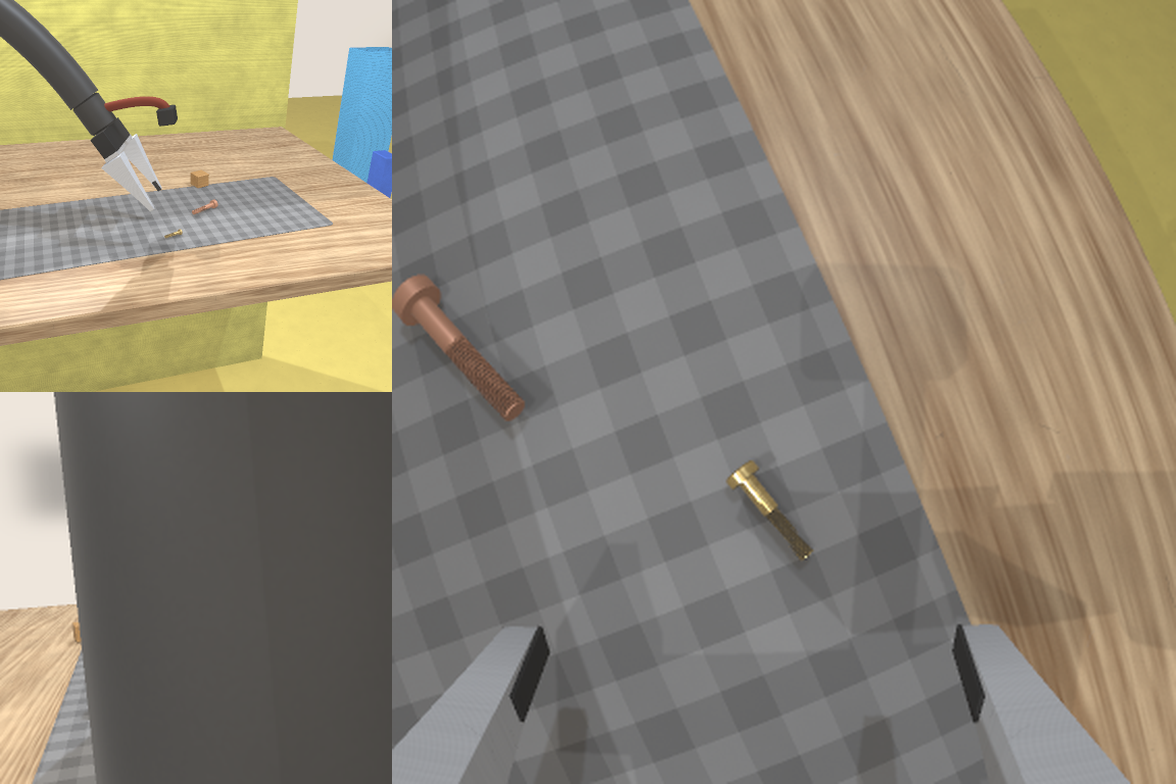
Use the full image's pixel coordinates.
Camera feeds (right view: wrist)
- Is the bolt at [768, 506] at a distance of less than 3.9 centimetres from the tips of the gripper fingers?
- no
